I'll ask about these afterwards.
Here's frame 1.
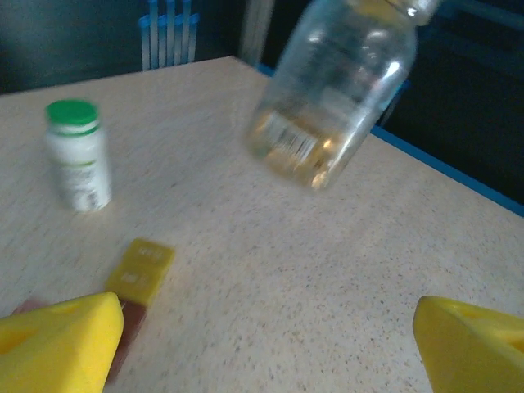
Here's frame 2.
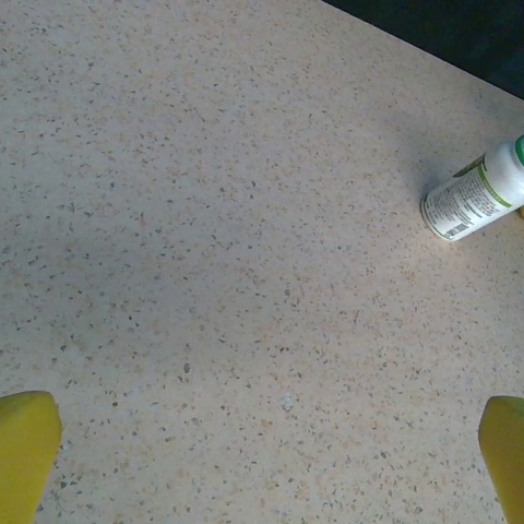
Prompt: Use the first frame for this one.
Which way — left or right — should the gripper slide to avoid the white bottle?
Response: right

